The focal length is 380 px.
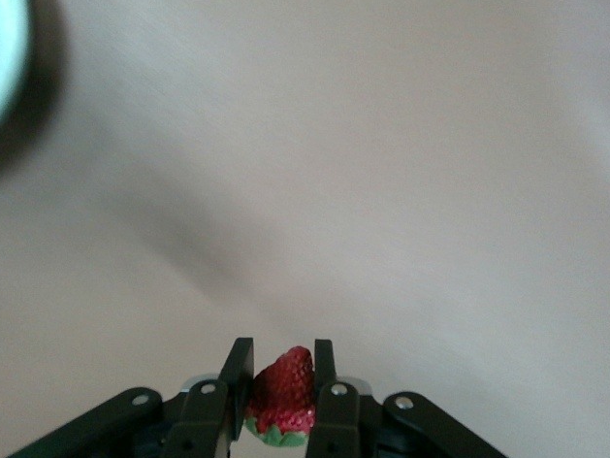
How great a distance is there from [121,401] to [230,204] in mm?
161

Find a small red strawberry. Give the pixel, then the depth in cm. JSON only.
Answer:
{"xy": [282, 392], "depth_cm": 13.8}

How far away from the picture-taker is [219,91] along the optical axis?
0.249 metres

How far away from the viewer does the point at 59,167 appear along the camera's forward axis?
0.808 feet

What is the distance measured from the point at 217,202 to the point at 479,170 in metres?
0.183

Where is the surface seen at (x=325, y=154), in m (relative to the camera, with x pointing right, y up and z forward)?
(0.014, 0.050, 0.256)

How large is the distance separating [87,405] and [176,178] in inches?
6.70

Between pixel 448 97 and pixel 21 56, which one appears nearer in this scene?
pixel 21 56

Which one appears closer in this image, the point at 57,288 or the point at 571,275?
the point at 57,288

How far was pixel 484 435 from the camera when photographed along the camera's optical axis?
280mm

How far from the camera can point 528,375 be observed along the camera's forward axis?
0.278 metres

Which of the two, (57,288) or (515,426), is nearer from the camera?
(57,288)

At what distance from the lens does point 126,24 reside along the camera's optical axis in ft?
0.794

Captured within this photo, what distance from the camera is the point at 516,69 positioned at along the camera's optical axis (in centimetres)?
25.8

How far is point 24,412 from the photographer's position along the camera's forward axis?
257mm

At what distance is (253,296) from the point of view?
0.855 feet

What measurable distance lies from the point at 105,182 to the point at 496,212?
27.0 cm

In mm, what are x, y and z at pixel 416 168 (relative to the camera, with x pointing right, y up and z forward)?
(77, 42, 260)

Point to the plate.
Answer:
(5, 54)
